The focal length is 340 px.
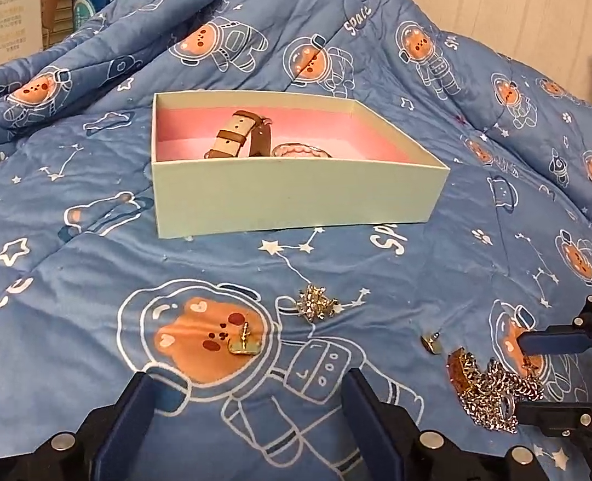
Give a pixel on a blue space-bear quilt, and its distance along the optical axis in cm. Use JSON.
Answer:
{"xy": [31, 224], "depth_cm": 15.9}

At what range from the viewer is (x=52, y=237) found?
0.510ft

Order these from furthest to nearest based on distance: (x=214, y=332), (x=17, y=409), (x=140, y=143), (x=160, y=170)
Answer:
(x=140, y=143), (x=160, y=170), (x=214, y=332), (x=17, y=409)

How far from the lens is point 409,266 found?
0.667 ft

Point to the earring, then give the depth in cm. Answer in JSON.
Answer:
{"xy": [245, 343], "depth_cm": 13.3}

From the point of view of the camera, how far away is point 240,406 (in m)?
0.109

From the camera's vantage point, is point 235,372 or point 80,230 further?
point 80,230

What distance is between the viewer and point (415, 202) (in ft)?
0.769

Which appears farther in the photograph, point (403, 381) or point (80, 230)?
point (80, 230)

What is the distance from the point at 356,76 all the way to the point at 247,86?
158 millimetres

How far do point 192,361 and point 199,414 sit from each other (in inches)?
0.91

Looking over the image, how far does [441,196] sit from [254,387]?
264mm

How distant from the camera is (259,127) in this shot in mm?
217

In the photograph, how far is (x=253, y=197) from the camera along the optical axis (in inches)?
7.29

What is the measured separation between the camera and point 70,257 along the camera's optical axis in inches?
5.79

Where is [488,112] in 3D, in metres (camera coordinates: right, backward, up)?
(0.331, -0.475, 0.226)

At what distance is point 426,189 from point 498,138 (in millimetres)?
401

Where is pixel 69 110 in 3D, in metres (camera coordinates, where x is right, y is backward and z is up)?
(-0.243, -0.293, 0.157)

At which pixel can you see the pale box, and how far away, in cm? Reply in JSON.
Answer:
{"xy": [293, 191], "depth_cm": 19.2}

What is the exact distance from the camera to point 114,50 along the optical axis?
297 mm
